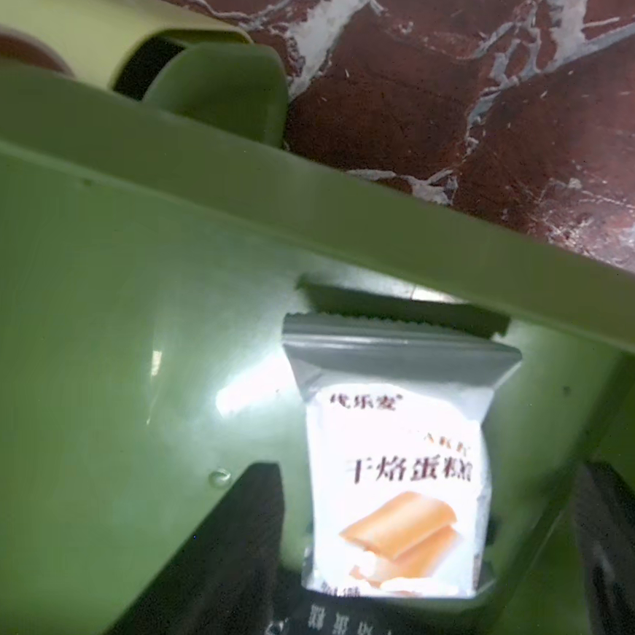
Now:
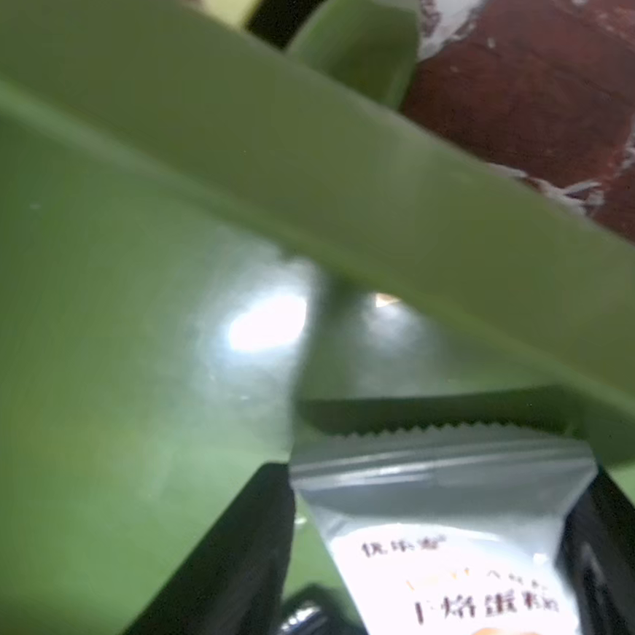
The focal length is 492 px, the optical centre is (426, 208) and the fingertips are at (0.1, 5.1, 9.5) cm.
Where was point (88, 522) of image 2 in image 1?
[67, 509]
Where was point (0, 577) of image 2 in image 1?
out of view
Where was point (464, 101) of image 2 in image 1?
[336, 123]
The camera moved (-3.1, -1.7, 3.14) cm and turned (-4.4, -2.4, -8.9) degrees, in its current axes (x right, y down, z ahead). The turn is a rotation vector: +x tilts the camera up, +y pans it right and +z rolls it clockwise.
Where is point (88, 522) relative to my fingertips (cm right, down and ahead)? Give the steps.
Match in image 1: (67, 509)
Lens distortion: small
With the camera's turn undone = (67, 509) rotated by (4.4, 2.4, 8.9) degrees = (74, 399)
Disparity in y = 399 - 522 = -123 px
Pixels from centre = 399 - 208 = 191 px
Depth = (focal length * move down - pixels from centre * move ahead) / disparity = (492 * (-1.7) - 191 * 3.14) / (-123) = (-836.4 - 599.74) / (-123) = -1436.14 / (-123) = 11.7 cm
Right of the camera ≈ -8.0 cm
Down from the camera ≈ 7.0 cm
Offset = (right, down, depth) - fingertips = (-8.0, 7.0, 11.7) - (0.1, 5.1, 9.5) = (-8.1, 1.9, 2.2) cm
If I closed now, would that point be between the fingertips? no
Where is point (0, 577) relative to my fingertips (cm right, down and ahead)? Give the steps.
Match in image 1: out of view, so can't triangulate
Depth ≈ 13.1 cm
Right of the camera ≈ -11.4 cm
Down from the camera ≈ 9.2 cm
Offset = (right, down, depth) - fingertips = (-11.4, 9.2, 13.1) - (0.1, 5.1, 9.5) = (-11.5, 4.1, 3.6) cm
If I closed now, would that point be between the fingertips? no
